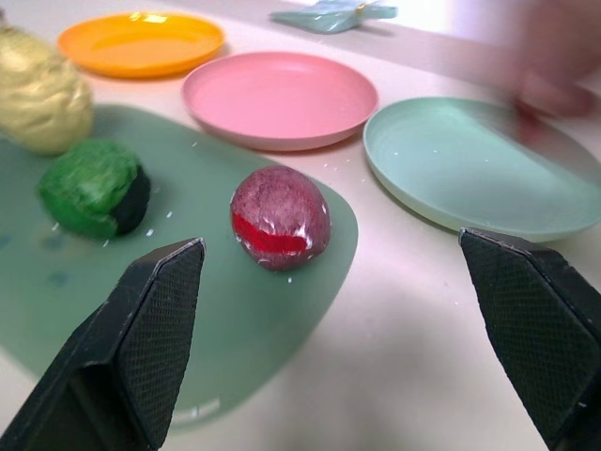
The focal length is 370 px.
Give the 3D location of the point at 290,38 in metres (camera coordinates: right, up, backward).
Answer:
(-0.008, 0.283, -0.557)

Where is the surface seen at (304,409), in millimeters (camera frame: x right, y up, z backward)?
(4, -85, -169)

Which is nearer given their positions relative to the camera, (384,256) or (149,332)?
(149,332)

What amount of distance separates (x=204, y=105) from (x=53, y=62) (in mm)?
135

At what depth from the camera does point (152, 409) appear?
6.7 centimetres

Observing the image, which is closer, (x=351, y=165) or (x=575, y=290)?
(x=575, y=290)

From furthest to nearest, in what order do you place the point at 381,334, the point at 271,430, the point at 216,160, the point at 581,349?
the point at 216,160 > the point at 381,334 > the point at 271,430 > the point at 581,349

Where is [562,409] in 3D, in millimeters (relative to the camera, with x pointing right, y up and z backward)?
(46, -32, -64)

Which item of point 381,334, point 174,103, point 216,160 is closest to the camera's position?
point 381,334

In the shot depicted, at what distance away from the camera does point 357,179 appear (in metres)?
0.297

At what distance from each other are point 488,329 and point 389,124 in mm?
296

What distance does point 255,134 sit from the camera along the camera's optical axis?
0.999ft

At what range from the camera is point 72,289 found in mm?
206

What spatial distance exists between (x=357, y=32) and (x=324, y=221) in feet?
1.661

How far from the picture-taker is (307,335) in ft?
0.640

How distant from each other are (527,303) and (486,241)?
0.019m

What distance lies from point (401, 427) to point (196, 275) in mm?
129

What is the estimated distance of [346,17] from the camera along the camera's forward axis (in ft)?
1.938

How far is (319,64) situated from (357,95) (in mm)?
73

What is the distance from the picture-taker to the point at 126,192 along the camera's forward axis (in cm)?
21.6

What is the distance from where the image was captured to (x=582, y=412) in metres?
0.061

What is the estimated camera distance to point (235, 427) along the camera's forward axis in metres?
0.161

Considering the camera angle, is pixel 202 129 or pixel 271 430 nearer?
pixel 271 430
